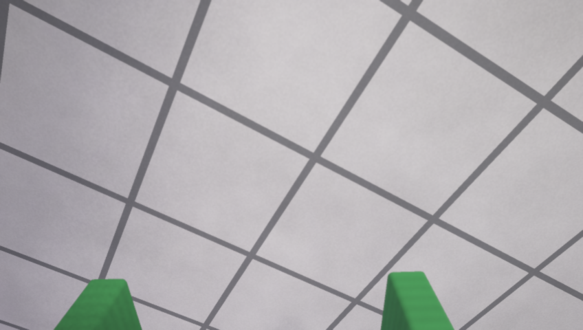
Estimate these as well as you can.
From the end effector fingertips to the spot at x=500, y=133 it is 10 cm.
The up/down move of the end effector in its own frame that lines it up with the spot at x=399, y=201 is 1 cm up.
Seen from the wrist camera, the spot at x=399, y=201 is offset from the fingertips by 5 cm to the right.
